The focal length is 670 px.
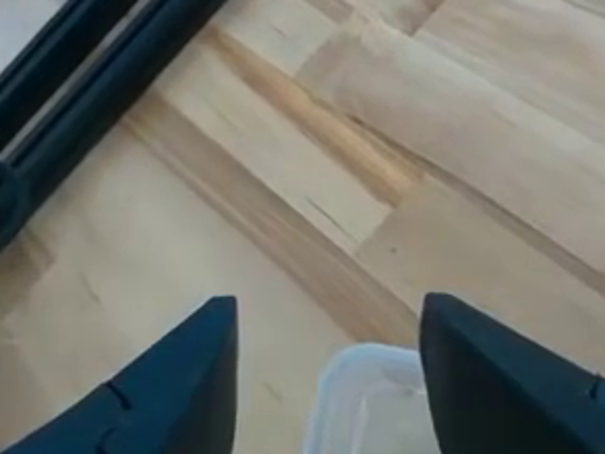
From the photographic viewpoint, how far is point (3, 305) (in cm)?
32.6

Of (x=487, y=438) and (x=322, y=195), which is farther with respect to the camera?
(x=322, y=195)

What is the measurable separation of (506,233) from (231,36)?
173 millimetres

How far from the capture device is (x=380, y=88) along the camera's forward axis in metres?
0.290

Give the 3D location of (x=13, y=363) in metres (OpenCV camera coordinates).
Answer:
(-0.134, 0.063, 0.310)

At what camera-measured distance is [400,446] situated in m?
0.230

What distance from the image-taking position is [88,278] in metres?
0.312

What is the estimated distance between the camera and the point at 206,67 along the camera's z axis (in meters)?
0.335

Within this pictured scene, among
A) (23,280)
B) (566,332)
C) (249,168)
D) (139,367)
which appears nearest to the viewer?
(139,367)

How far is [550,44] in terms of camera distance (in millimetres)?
267

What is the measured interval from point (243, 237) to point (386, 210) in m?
0.062

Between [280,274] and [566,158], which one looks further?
[280,274]

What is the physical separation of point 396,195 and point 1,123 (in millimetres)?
220

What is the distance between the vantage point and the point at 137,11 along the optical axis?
351 millimetres

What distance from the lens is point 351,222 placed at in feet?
0.888

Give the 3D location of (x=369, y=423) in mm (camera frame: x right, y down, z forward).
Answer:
(23, 68, 237)

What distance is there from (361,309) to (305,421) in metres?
0.045

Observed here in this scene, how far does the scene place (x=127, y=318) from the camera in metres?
0.294

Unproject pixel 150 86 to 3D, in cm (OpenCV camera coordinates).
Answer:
(-7.9, -7.3, 34.6)

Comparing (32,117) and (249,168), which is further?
(32,117)

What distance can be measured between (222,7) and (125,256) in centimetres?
13.9

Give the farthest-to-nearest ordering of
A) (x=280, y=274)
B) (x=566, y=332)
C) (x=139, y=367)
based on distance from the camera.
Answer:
1. (x=280, y=274)
2. (x=566, y=332)
3. (x=139, y=367)

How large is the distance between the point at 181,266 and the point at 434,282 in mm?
111
